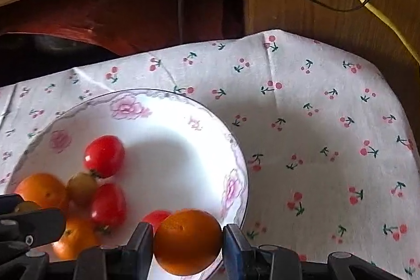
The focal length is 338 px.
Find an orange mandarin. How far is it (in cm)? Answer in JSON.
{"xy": [188, 242], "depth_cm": 13.2}
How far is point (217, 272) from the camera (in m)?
0.21
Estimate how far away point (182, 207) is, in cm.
23.6
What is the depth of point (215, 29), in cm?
41.9
